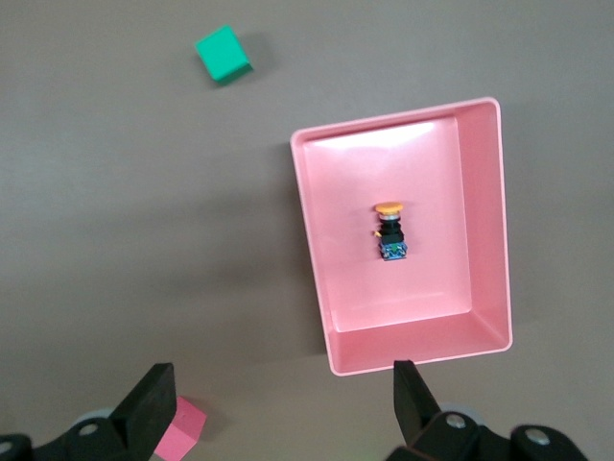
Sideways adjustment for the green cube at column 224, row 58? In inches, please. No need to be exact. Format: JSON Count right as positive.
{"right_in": -4}
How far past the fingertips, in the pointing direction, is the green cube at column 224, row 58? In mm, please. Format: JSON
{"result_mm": 323}
